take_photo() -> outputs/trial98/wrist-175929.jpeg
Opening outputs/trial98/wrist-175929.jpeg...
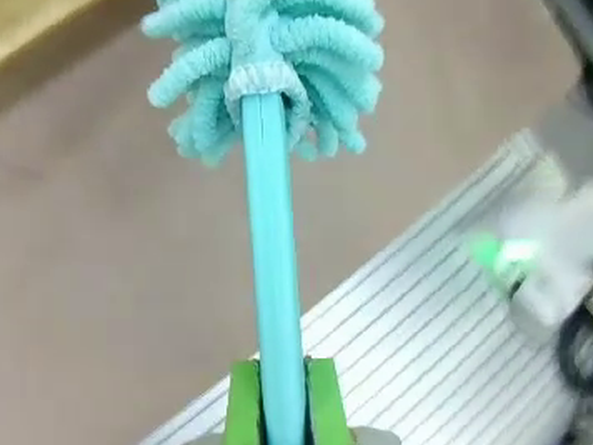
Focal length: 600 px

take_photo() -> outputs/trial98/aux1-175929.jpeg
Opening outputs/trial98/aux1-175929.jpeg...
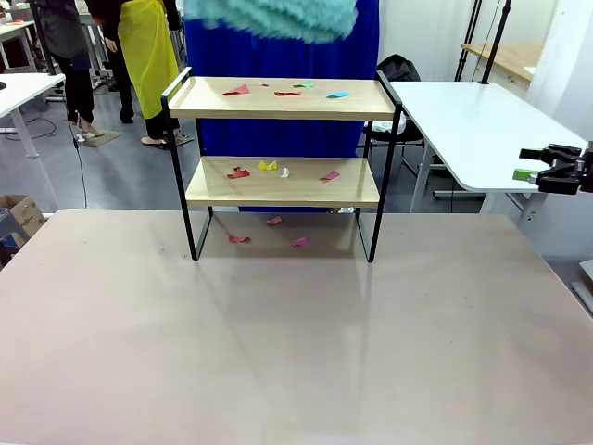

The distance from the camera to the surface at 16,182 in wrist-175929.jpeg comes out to 649 mm.
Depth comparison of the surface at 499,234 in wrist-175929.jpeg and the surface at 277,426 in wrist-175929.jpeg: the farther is the surface at 499,234 in wrist-175929.jpeg.
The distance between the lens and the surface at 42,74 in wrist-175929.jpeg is 669 mm.
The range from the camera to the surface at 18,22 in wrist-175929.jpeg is 513 mm.
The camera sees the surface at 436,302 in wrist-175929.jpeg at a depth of 940 mm.
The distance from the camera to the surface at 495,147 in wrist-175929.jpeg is 832 mm.
